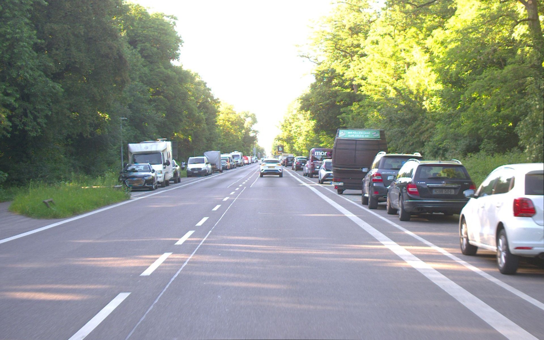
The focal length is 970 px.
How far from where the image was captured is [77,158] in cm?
6366

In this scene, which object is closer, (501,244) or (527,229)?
(527,229)

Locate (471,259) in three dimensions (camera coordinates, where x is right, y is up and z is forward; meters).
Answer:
(3.03, -1.40, 14.63)

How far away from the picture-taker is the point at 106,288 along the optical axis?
1132 cm

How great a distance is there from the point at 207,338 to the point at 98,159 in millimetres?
66525

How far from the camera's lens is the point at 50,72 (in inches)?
1797

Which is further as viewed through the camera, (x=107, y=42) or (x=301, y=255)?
(x=107, y=42)

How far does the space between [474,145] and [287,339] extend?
45.9m

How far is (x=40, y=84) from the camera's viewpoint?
45.2m

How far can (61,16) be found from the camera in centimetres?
4862

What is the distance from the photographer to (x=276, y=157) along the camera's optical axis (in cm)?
7726

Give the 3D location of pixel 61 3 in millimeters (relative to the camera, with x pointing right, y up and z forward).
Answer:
(-10586, 8209, 49246)

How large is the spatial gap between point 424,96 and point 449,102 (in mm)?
12025

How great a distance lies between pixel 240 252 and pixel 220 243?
1.58 m

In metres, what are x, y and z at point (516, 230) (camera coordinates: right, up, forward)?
(3.12, -0.80, 12.32)

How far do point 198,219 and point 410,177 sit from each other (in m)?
5.29

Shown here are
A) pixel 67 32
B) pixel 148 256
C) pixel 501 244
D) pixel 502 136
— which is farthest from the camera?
pixel 502 136

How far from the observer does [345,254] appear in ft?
49.7

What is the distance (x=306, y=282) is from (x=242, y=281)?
796 millimetres

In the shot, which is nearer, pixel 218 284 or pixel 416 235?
pixel 218 284

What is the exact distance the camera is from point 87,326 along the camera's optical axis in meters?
8.69

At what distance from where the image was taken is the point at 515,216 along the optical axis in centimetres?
1240

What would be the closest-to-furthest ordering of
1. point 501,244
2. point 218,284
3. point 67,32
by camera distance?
point 218,284 → point 501,244 → point 67,32
